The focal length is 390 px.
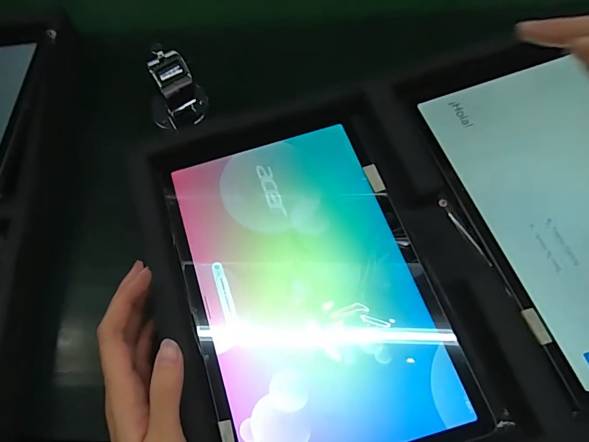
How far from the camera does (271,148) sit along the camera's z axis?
1.087ft

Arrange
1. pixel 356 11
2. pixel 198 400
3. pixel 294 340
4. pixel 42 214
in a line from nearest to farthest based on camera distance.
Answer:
pixel 198 400
pixel 294 340
pixel 42 214
pixel 356 11

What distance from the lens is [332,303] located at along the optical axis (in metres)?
0.275

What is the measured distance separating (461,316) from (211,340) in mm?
171

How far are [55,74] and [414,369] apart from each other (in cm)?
38.4

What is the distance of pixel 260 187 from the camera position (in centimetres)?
31.4

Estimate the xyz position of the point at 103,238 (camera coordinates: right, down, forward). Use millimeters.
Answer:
(-189, 17, 366)

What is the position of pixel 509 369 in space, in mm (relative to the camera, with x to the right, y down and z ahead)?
(131, 92, 252)

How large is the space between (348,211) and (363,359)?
0.363 ft

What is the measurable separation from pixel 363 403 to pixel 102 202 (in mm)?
300

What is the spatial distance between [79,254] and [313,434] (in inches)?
9.79

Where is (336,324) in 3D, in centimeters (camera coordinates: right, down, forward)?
(2.8, 7.2, 26.9)

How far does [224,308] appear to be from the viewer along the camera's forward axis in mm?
269

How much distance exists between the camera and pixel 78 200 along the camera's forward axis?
0.344 m

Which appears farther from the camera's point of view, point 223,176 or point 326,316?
point 223,176

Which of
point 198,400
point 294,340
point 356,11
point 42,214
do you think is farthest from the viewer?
point 356,11

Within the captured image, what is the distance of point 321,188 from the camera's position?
12.46 inches

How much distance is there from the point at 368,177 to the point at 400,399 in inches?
6.46

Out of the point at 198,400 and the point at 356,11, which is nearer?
the point at 198,400

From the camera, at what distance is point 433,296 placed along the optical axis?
0.280 meters

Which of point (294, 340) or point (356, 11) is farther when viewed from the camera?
point (356, 11)

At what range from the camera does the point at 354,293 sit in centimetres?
27.9

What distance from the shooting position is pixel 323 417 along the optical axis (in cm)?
24.4
